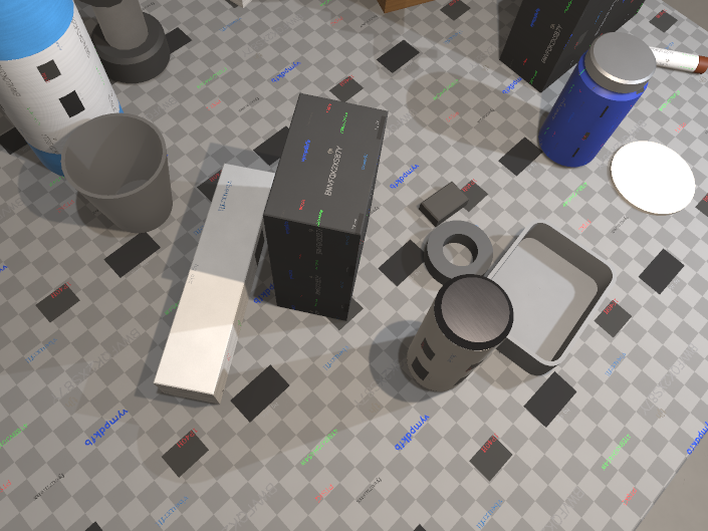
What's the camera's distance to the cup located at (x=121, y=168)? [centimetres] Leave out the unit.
54.6
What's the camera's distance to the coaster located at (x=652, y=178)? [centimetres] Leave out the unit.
60.3
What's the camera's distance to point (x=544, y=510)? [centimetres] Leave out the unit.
47.5
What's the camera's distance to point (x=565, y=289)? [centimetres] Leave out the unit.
54.9
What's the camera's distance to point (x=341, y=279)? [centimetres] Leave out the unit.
44.4
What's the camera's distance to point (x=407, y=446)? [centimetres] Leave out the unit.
48.8
